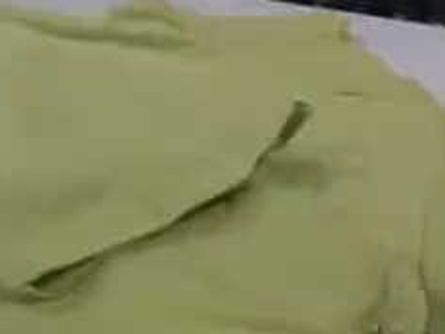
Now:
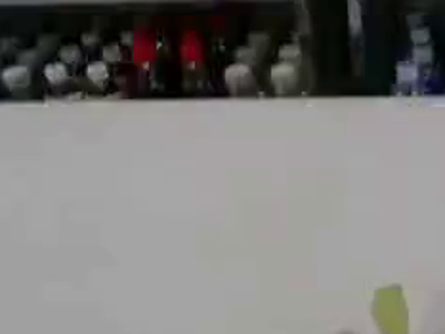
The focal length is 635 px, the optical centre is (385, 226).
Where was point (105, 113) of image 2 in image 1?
out of view
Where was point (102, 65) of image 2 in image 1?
out of view
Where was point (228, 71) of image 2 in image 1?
hidden
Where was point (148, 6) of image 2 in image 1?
out of view
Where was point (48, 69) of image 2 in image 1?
out of view
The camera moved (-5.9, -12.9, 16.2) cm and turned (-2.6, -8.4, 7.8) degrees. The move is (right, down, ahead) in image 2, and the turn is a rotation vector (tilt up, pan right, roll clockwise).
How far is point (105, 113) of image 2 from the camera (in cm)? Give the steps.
Match in image 1: out of view, so can't triangulate
Depth: about 38.6 cm
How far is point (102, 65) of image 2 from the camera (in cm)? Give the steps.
Match in image 1: out of view, so can't triangulate
Depth: about 98.1 cm
